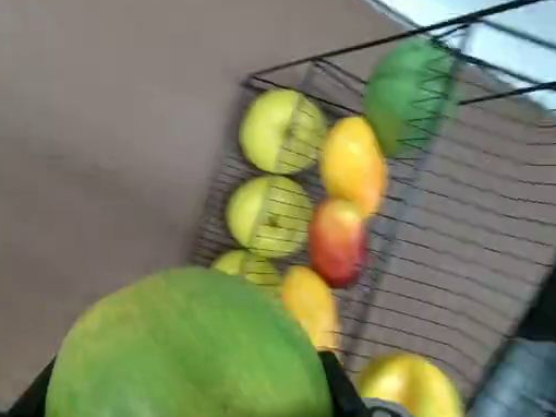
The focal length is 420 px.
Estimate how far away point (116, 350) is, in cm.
10.3
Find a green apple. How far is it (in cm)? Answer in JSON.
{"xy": [282, 128], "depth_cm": 52.8}
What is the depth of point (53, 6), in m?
0.582
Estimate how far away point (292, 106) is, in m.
0.528
